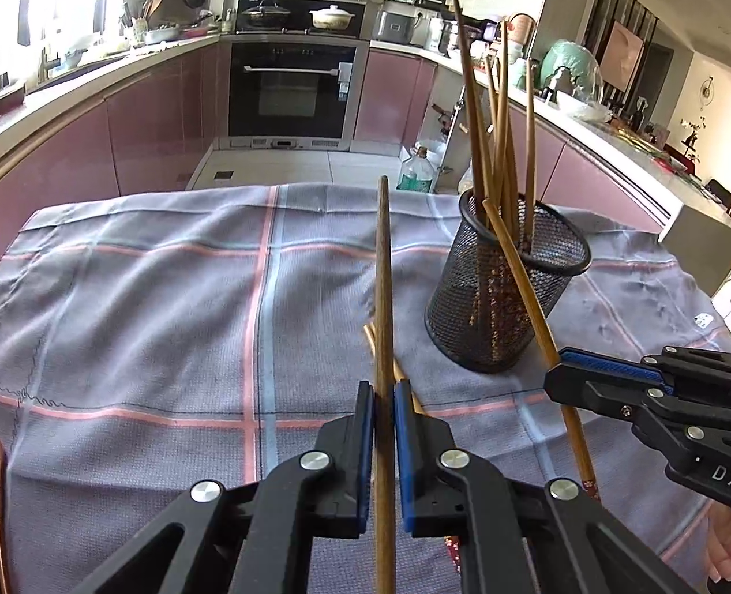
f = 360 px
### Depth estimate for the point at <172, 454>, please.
The z-distance from the camera to the point at <172, 454> is 152 mm.

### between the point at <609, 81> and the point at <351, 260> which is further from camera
Between the point at <609, 81> and the point at <351, 260>, the object deeper in the scene is the point at <609, 81>.

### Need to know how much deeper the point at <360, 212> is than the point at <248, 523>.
The difference in camera distance, the point at <360, 212> minus the point at <248, 523>, is 275 mm.

